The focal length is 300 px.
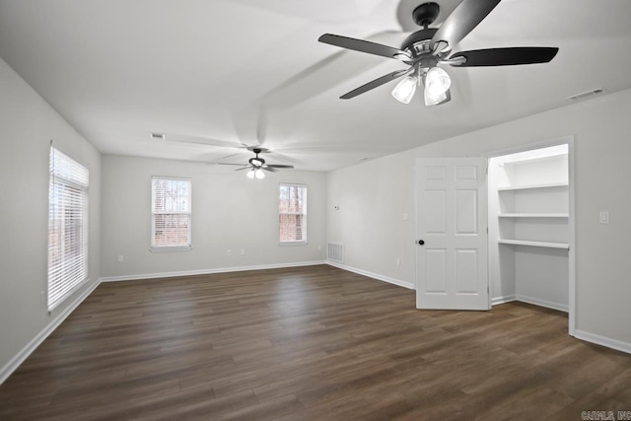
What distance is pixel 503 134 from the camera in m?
4.01

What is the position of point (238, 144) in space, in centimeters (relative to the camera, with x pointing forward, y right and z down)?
(504, -129, -110)

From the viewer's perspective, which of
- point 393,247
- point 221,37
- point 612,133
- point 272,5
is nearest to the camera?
point 272,5

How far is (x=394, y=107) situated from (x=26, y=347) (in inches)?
172

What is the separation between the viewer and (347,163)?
6.93 m

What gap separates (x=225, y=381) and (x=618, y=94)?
4534mm

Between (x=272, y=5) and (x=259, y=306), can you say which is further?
(x=259, y=306)

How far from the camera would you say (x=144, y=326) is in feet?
11.7

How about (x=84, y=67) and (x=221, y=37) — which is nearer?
(x=221, y=37)

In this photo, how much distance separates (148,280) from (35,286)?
126 inches

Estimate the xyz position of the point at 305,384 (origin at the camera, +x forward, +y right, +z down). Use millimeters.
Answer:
(2377, -82, 1370)

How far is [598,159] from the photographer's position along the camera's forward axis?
3129 mm

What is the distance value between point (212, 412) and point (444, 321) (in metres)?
2.88

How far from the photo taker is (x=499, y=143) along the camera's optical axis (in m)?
4.06

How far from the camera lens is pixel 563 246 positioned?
3.95 metres

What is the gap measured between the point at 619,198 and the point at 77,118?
6122 mm

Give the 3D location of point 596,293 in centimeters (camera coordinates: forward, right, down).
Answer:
(313, 293, 86)

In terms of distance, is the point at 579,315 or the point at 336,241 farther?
the point at 336,241

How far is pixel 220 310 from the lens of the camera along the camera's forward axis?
422 cm

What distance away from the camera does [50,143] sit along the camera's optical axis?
3342 mm

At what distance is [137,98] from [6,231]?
1.63m

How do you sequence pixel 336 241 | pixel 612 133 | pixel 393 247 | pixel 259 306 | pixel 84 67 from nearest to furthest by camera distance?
pixel 84 67 < pixel 612 133 < pixel 259 306 < pixel 393 247 < pixel 336 241

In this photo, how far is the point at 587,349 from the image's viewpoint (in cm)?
299
